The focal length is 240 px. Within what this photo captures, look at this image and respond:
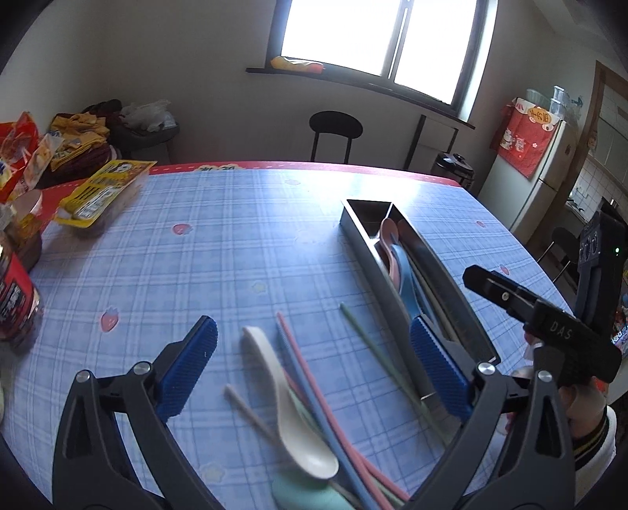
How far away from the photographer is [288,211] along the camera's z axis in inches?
14.44

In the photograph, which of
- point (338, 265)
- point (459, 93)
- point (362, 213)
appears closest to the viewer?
point (338, 265)

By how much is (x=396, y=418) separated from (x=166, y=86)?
1.32 metres

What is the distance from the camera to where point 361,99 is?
3.577ft

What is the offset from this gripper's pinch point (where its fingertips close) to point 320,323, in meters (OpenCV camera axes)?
(0.006, 0.037, 0.102)

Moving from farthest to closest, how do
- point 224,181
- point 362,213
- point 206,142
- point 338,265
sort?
point 206,142 > point 224,181 > point 362,213 > point 338,265

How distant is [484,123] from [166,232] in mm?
2061

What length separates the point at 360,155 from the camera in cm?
133.1

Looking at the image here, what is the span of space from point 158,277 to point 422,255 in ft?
1.08

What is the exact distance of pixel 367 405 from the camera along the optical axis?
176 mm

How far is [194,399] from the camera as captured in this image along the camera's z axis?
153 mm

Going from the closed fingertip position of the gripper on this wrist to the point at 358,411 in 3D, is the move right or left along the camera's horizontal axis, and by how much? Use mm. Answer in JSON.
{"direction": "right", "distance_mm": 38}

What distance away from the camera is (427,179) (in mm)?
614

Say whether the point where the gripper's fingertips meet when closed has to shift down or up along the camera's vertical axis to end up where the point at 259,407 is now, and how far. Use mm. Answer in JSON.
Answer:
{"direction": "down", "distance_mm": 91}

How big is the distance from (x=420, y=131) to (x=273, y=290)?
1499 mm

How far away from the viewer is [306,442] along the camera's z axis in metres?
0.14

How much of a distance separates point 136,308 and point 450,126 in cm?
182.9

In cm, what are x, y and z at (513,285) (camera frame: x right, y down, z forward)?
(13.3, 2.3, 11.9)

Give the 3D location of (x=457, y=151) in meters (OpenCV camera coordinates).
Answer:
(1.070, -0.749, 1.463)

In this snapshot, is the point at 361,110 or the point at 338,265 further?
the point at 361,110

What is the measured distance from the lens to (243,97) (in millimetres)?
929

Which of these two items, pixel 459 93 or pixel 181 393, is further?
pixel 459 93

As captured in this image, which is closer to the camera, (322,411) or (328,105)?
(322,411)

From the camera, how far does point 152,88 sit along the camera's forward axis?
0.73 m

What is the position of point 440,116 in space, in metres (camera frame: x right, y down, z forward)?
(0.826, -0.883, 1.247)

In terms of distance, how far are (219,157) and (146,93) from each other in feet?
1.74

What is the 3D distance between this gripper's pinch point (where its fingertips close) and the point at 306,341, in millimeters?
99
